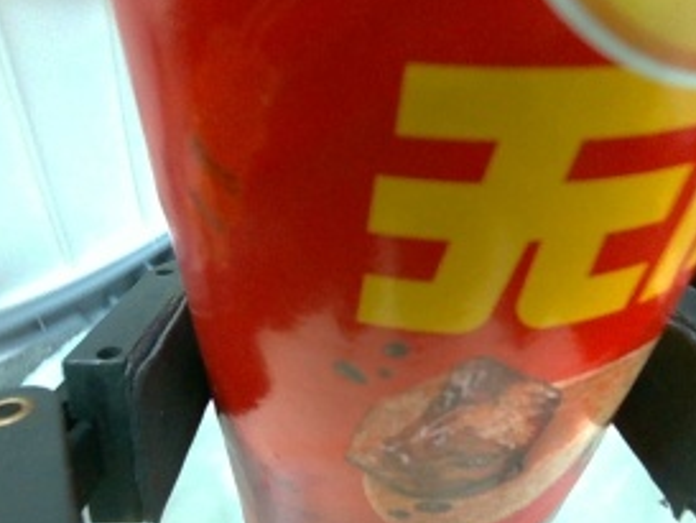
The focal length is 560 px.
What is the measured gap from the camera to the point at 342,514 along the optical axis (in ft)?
0.239

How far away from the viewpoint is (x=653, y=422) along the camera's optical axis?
8.4 cm

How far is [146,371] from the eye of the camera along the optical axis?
71 mm

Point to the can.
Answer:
(427, 197)

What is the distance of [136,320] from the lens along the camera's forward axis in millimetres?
78

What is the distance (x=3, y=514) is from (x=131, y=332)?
1.07 inches

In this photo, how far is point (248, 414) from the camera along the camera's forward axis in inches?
2.73

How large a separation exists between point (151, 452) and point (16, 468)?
0.020 metres

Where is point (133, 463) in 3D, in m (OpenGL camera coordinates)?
(-0.028, -0.026, -0.072)

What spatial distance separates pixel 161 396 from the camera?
0.251 feet

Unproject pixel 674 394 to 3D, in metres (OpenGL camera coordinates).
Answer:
(0.047, -0.019, -0.079)

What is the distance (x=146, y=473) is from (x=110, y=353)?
0.017m

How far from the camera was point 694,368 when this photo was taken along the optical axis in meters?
0.075

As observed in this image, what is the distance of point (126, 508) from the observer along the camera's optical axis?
0.075 metres
